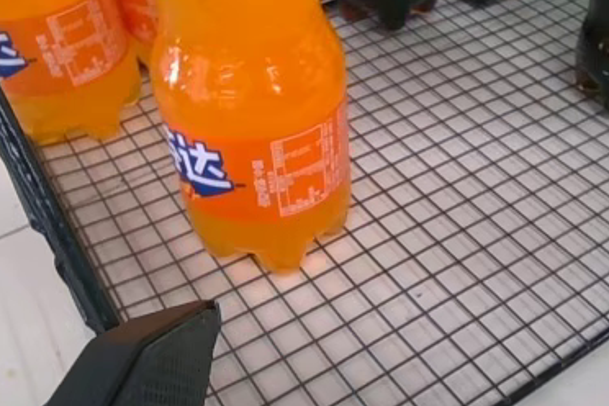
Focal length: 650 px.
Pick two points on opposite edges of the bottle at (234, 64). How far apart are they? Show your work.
Physical span: about 5.7 cm
Edges: (151, 71), (342, 56)
Span in pixels = sqrt((342 - 151)^2 + (71 - 56)^2) = 192 px
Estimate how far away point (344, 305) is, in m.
0.235
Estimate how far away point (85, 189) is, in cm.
27.4
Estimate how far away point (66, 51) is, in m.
0.252
